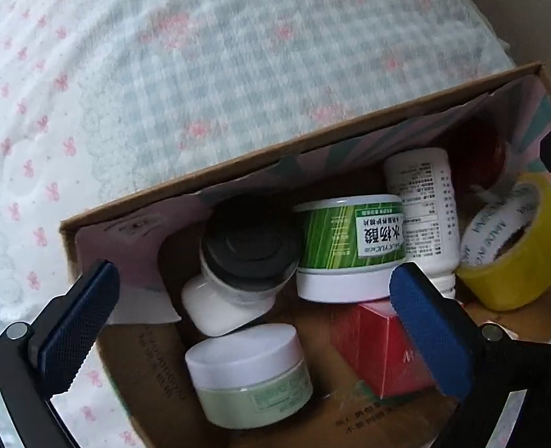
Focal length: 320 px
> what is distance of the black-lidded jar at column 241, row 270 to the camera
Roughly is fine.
17 centimeters or so.
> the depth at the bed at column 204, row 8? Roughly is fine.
The depth is 23 centimeters.
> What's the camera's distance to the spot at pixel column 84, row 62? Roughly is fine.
It's about 22 centimeters away.
